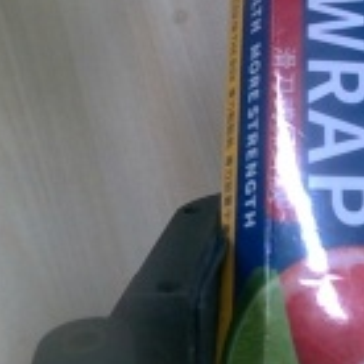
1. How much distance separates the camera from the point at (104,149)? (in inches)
8.3 in
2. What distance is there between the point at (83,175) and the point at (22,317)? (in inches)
2.0 in
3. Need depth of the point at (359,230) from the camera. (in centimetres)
6.8 cm
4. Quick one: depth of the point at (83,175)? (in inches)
8.2 in
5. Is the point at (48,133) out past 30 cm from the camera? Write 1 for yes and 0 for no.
0
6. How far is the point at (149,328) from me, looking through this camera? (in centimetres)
6.9 cm
